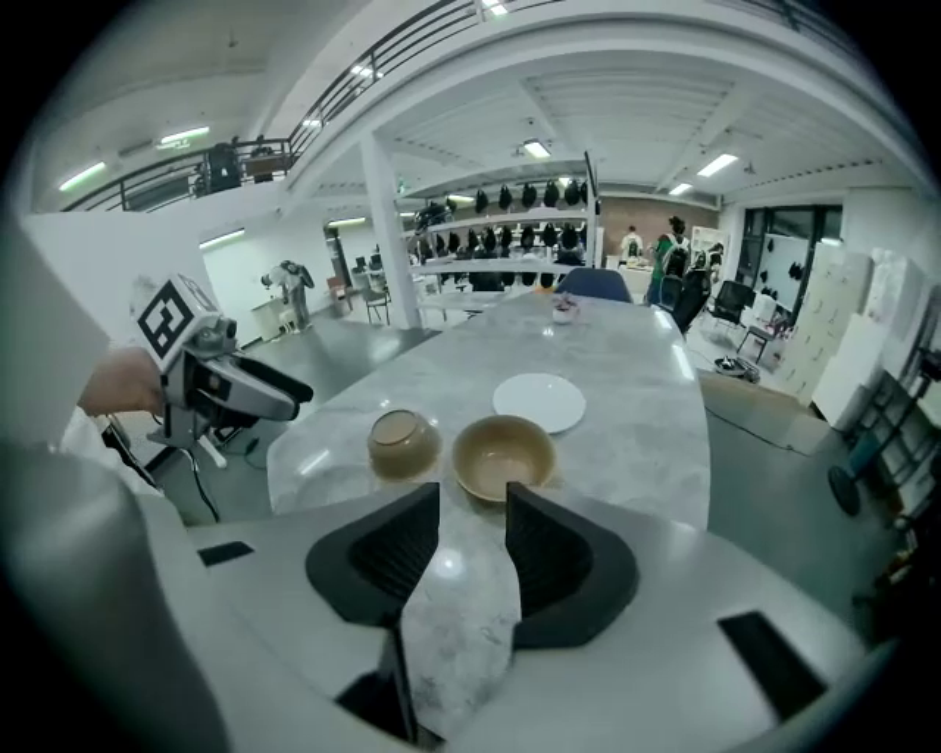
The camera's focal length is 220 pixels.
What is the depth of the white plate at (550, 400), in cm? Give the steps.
Actual span ~ 15.4 cm
Edge pixels: (500, 384), (583, 415)
Span in pixels = sqrt((583 - 500)**2 + (415 - 384)**2) = 89 px
Depth = focal length * actual span / span in pixels = 220 * 15.4 / 89 = 38.1 cm
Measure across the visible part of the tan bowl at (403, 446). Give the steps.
Actual span ~ 9.8 cm
Edge pixels: (368, 445), (440, 445)
Span in pixels = 440 - 368 = 72 px
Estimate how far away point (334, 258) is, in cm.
403.0
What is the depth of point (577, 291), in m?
1.053
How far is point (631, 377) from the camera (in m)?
0.397
